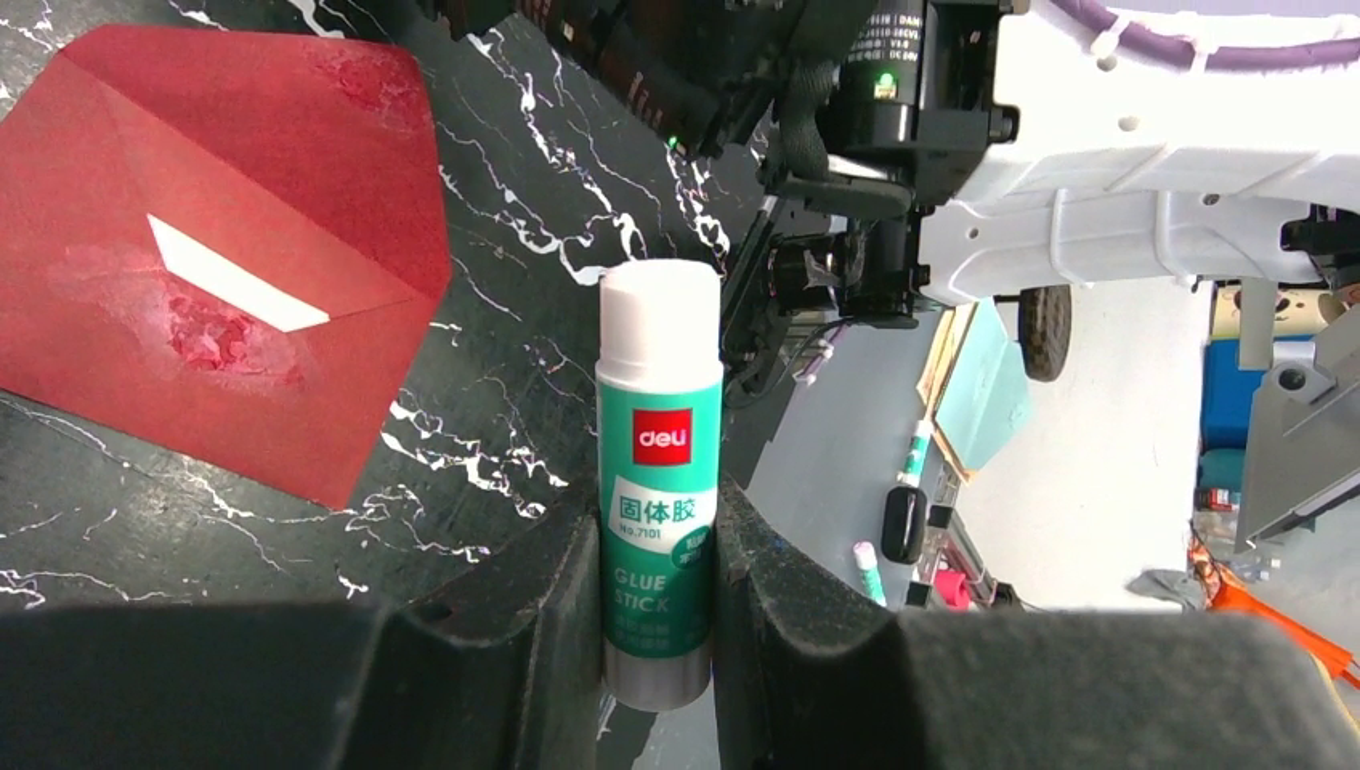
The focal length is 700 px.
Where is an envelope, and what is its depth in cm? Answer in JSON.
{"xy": [225, 257], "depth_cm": 27.4}
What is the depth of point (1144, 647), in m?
0.032
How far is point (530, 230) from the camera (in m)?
0.392
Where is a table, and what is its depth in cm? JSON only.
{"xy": [514, 385], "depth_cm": 38.7}
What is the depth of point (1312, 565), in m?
2.026
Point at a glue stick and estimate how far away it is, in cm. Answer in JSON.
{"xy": [658, 482], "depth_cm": 10.5}
